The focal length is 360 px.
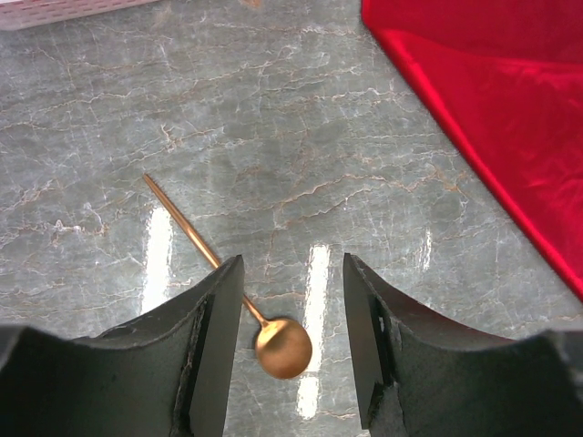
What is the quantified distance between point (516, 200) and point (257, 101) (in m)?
0.289

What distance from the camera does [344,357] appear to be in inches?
13.41

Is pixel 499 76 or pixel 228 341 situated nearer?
pixel 228 341

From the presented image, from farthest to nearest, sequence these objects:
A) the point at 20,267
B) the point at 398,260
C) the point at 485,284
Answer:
the point at 485,284 > the point at 398,260 > the point at 20,267

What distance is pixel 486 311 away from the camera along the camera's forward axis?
1.237 feet

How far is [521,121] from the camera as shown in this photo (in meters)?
0.376

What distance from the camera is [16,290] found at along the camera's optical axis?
274 millimetres

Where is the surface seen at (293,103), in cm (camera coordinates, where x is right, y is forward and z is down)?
(-0.2, 32.0, -10.5)

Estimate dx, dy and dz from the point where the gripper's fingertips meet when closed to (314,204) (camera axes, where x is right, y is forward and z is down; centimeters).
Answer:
(1.8, 17.9, -3.3)

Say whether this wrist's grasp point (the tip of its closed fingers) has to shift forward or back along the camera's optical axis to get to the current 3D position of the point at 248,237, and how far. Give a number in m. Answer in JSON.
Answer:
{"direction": "forward", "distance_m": 0.165}

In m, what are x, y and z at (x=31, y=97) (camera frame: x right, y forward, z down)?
(-0.204, 0.271, -0.094)

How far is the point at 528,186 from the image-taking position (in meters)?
0.381

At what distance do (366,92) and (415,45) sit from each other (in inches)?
2.78

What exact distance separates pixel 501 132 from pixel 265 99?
0.817ft

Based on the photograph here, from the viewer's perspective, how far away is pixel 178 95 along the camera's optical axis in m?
0.297

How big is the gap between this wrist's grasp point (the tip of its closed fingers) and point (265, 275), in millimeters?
175

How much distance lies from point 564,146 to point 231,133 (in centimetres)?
36.3

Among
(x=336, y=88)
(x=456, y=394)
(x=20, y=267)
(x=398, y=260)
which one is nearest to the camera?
(x=456, y=394)

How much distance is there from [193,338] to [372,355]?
46mm

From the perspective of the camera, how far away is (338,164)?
33.2 centimetres

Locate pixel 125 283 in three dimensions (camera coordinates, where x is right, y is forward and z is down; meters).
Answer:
(-0.141, 0.292, 0.052)

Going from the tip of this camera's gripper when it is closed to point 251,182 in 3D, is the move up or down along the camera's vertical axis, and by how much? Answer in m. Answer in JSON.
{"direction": "up", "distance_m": 0.051}

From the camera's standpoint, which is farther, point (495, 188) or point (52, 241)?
point (495, 188)

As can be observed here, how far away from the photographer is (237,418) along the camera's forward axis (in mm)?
318

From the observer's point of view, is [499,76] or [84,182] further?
[499,76]

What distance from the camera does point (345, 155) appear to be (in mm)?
333

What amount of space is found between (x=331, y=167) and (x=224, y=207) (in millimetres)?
104
